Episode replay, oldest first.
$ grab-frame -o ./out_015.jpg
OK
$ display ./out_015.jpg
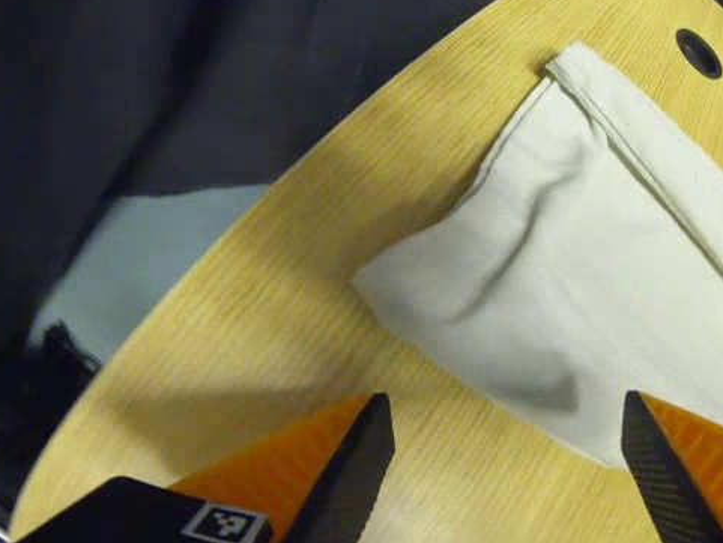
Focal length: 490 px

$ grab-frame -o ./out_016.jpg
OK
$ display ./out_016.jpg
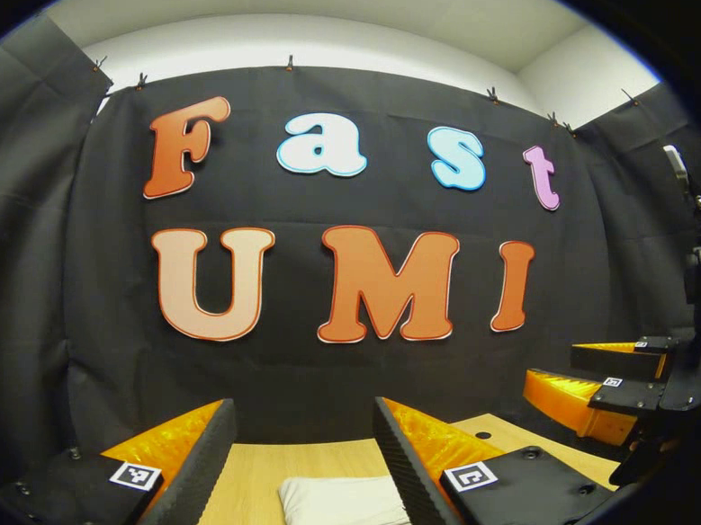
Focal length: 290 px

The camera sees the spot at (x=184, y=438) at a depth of 81 millimetres.
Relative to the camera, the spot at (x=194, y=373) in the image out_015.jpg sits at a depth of 168 millimetres.
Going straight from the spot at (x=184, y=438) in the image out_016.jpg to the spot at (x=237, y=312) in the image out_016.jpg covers 635 millimetres.
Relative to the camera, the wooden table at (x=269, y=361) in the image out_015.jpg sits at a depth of 173 millimetres.
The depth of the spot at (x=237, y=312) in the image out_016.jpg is 673 millimetres.
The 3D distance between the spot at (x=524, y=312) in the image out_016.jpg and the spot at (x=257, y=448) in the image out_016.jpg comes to 1020 millimetres.
